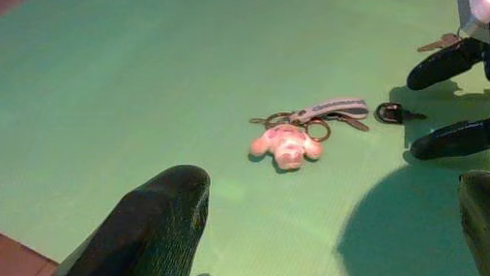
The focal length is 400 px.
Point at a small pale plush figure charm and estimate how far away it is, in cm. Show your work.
Pixel: (288, 142)
Edge pixels: (263, 135), (313, 159)
Span in the image = √((313 - 263)² + (159 - 135)²) = 55 px
Actual span ≈ 4.5 cm
Depth = focal length × actual span / span in the image = 400 × 4.5 / 55 = 32.7 cm
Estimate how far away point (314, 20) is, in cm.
44.9
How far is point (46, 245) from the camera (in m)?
0.269
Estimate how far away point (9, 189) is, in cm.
29.5
